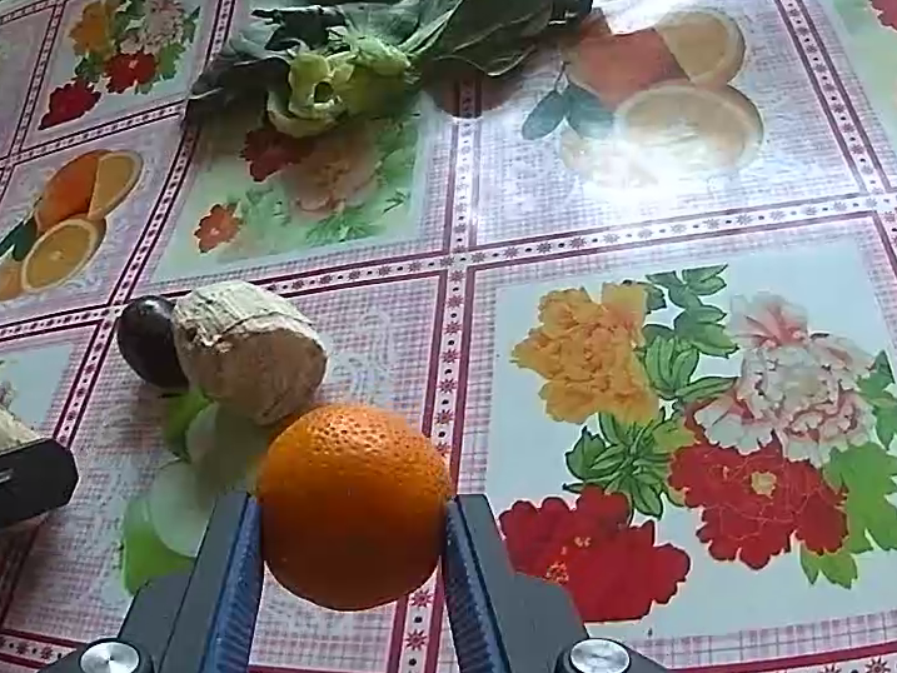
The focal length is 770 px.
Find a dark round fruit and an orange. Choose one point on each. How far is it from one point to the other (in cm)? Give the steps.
Dark round fruit: pixel (149, 320), depth ≈ 21.8 cm
Orange: pixel (350, 484), depth ≈ 11.7 cm
Gap in the image plane ≈ 6.3 cm
Depth gap = 21.8 − 11.7 = 10.1 cm
Total distance = √(gap in the image plane² + depth gap²) = √(6.3² + 10.1²) = 11.9 cm
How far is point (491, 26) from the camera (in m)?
0.267
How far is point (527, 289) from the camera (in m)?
0.201
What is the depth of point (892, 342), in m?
0.145
